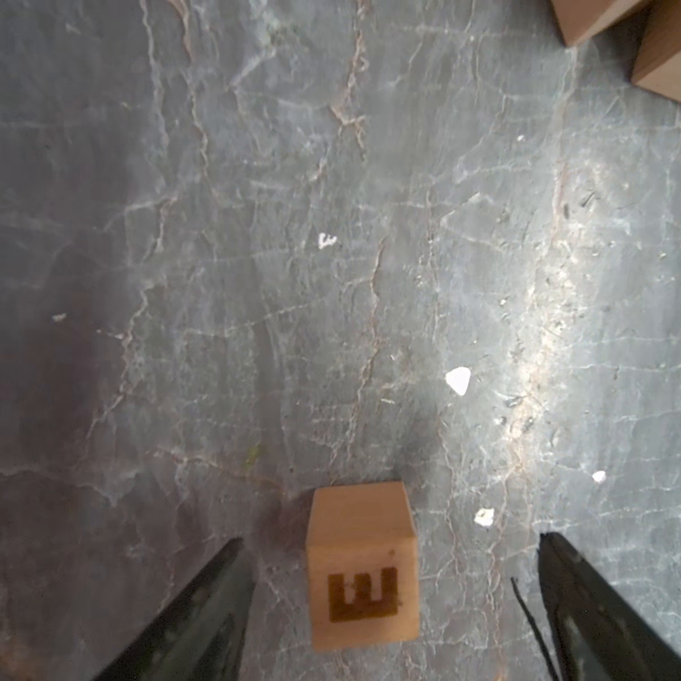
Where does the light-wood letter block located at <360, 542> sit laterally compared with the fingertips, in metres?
0.009 metres left.
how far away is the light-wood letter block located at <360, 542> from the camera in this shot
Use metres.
0.100 metres.
